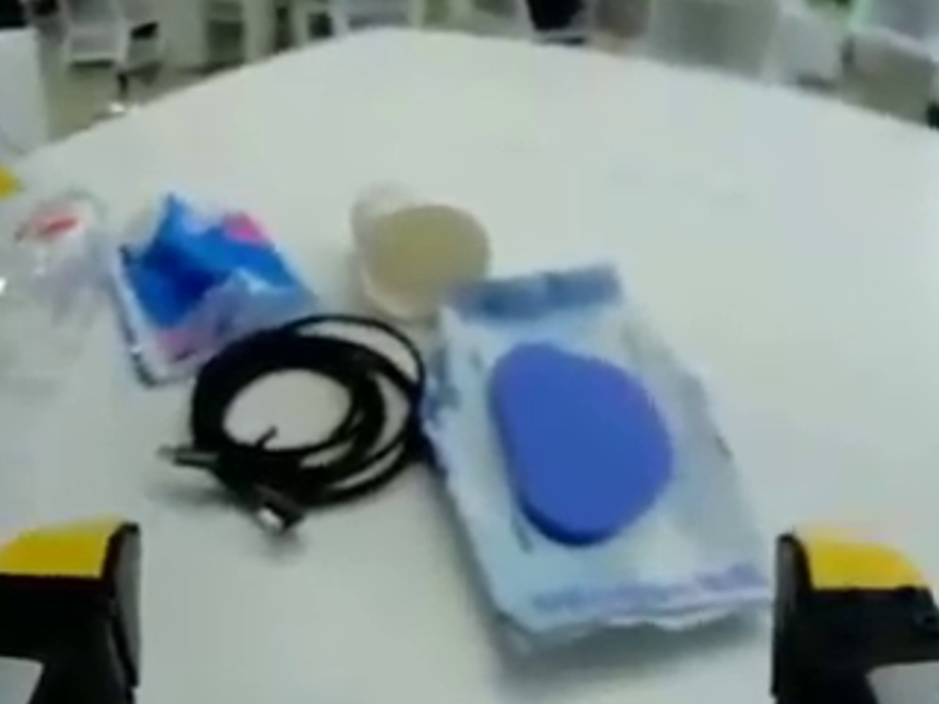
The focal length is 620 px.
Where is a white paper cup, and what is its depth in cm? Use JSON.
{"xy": [421, 250], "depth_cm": 32.8}
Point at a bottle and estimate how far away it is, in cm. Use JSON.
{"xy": [48, 294], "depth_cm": 35.3}
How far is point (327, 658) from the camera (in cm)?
17.5
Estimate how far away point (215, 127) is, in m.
0.644
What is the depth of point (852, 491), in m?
0.233
